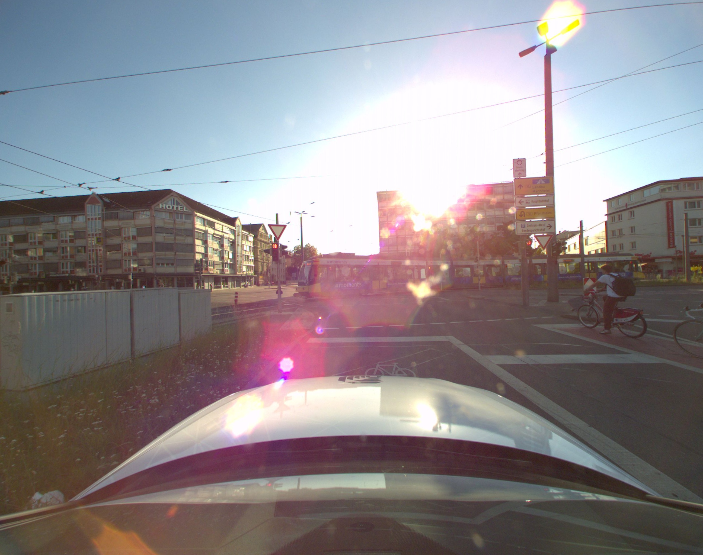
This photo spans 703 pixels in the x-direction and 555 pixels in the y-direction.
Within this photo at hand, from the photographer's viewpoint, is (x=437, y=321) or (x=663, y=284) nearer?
(x=437, y=321)

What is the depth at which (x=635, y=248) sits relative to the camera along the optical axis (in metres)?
48.0

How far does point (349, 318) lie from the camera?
32.2ft

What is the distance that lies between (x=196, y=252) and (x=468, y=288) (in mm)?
53455

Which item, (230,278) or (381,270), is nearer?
(381,270)

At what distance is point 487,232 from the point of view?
52970 mm

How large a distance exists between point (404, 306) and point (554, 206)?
32.1ft

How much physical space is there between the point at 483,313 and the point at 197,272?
182 ft

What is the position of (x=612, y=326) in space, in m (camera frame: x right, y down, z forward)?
(6.55, 1.29, 6.74)

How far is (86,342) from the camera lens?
3552mm

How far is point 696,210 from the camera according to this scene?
4239 cm

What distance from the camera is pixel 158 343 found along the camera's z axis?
4.53m

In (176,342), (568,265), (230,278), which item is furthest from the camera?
(230,278)

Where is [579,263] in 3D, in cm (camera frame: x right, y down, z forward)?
(2426, -134, 2863)

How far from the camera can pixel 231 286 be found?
6929 cm

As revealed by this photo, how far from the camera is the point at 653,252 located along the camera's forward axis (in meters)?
44.5

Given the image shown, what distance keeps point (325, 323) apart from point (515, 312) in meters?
7.46

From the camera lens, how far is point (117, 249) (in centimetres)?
5048

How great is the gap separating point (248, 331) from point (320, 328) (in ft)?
8.86

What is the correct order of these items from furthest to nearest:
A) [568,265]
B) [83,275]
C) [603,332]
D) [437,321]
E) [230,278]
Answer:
1. [230,278]
2. [83,275]
3. [568,265]
4. [437,321]
5. [603,332]

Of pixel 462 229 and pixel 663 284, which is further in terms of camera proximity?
pixel 462 229

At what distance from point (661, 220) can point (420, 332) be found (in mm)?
61072

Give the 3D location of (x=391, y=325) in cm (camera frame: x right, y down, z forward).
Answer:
(108, 154, 817)
